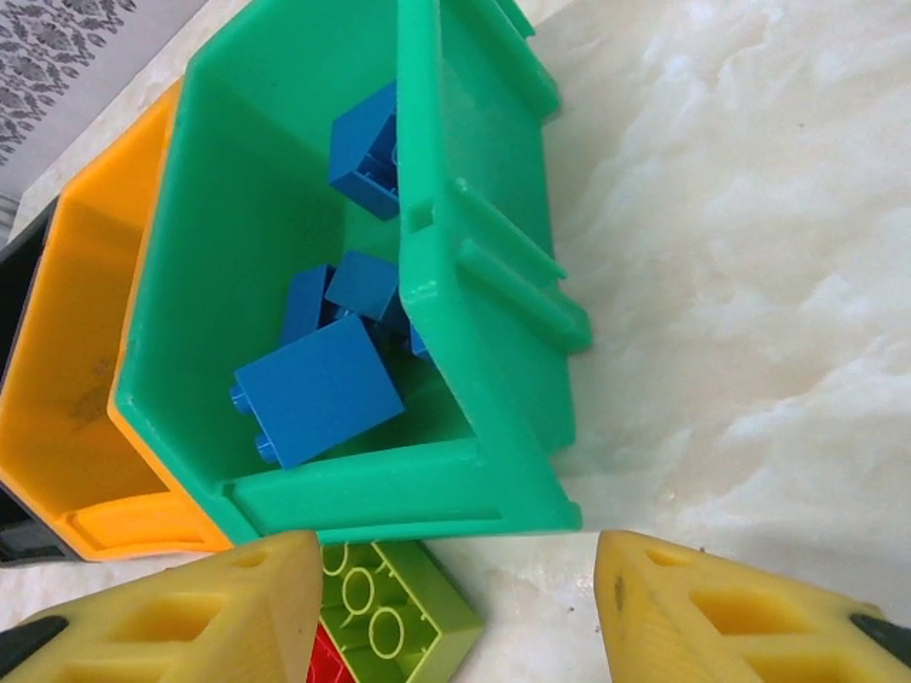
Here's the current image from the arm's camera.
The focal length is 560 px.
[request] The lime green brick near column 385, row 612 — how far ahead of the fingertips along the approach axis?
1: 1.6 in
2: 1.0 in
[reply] 1
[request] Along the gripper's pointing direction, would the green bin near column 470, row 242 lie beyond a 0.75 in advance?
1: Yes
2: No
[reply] 1
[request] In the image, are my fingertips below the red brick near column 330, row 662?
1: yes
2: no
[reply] 2
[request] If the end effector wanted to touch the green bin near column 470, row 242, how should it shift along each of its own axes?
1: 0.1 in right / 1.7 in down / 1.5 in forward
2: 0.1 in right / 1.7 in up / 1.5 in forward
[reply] 2
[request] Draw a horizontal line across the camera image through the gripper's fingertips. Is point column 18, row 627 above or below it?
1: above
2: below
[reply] 2
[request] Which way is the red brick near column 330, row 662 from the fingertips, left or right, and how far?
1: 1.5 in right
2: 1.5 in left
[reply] 2
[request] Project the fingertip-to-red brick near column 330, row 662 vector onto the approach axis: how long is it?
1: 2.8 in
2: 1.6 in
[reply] 2
